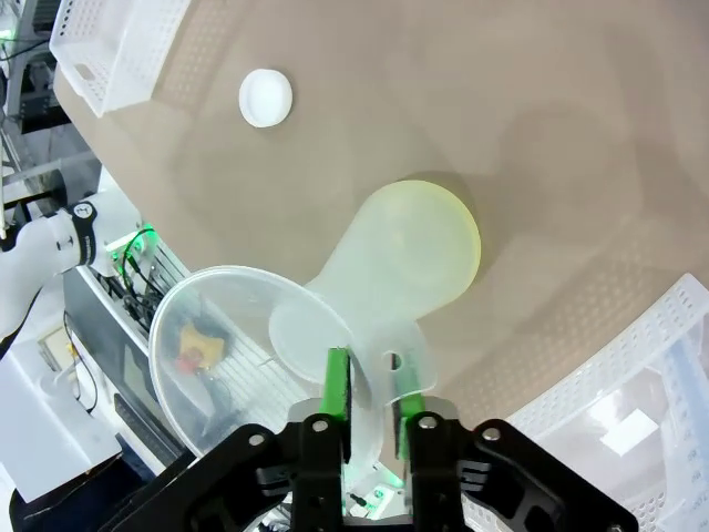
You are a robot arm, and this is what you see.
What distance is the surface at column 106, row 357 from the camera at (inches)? Around 36.7 in.
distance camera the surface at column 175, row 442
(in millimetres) Around 911 mm.
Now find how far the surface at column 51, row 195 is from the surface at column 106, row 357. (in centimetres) Around 230.4 cm.
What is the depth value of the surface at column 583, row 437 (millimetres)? Around 311 mm.
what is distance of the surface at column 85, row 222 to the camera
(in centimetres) Around 60.4 cm.
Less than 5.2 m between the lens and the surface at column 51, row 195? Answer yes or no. Yes.
